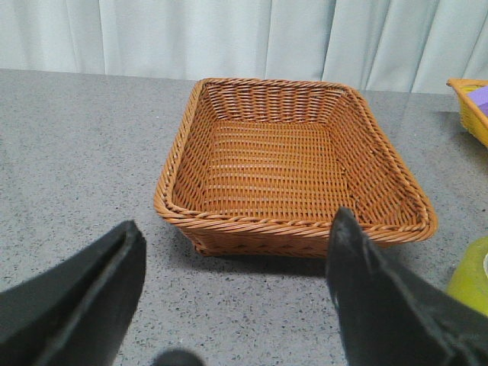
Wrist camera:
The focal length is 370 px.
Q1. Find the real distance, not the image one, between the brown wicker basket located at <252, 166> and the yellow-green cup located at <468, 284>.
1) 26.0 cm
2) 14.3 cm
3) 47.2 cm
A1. 1

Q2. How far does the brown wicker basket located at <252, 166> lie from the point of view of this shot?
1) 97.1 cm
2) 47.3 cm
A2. 2

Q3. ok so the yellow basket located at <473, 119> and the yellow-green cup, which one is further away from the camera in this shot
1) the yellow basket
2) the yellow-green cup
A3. 1

